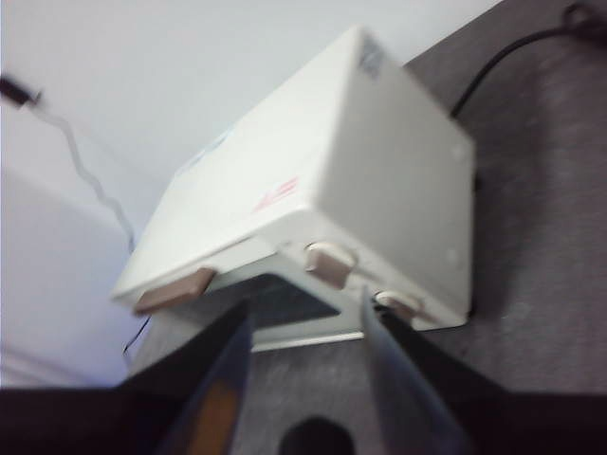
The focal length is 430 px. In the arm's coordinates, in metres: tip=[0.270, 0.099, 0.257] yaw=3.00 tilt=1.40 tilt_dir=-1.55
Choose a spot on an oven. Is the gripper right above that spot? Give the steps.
Oven: pixel (380, 180)
Going straight down, the gripper lands: below the image
Error right in the image: about -0.001 m
Error up in the image: about 0.188 m
Image right, in the arm's axes = (cos(yaw), sin(yaw)) = (cos(3.00), sin(3.00)) = (-0.990, 0.141)
Image up, in the arm's axes = (-sin(yaw), cos(yaw)) = (-0.141, -0.990)
Move = error right * image right + error up * image up = -0.001 * (-0.990, 0.141) + 0.188 * (-0.141, -0.990) = (-0.026, -0.186) m
New position = tip + move = (0.270, 0.099) + (-0.026, -0.186) = (0.244, -0.087) m
Distance to move = sqrt((-0.026)^2 + (-0.186)^2) = 0.188 m
Lined up (within 0.02 m)? 0.188 >= 0.02, so no
